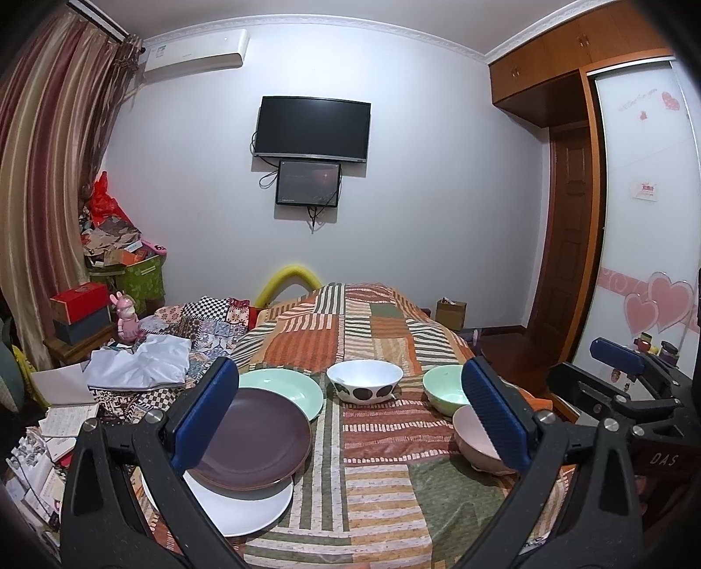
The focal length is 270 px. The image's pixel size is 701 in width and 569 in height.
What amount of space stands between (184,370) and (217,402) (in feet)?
2.63

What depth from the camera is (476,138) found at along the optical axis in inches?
68.73

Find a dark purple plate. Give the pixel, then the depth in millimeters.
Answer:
(259, 438), 324 millimeters

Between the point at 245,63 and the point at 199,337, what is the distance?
1856mm

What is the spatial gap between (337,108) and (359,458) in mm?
1827

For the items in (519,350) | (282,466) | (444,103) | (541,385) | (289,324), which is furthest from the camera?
(519,350)

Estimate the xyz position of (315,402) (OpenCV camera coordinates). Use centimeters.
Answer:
(-6.4, 21.4, 44.5)

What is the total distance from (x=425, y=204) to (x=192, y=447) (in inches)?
76.80

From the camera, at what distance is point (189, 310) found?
42.48 inches

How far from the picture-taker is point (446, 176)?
1790 millimetres

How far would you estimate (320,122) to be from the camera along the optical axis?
1511 millimetres

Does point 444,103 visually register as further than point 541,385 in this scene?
Yes

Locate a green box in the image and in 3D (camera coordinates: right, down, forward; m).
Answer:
[140, 280], at (-1.299, -0.011, 1.288)

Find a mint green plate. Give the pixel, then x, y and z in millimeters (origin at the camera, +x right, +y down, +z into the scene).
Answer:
(289,390), at (-120, 209, 484)

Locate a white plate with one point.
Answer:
(246, 508)

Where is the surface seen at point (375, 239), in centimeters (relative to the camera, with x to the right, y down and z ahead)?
(16.7, -29.9, 183.4)

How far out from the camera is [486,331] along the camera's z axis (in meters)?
2.21

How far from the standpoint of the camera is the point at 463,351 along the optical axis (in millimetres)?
749

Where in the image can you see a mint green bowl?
[445, 394]

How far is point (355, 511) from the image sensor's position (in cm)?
22.6

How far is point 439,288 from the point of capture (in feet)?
6.59

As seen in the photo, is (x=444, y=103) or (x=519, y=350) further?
(x=519, y=350)
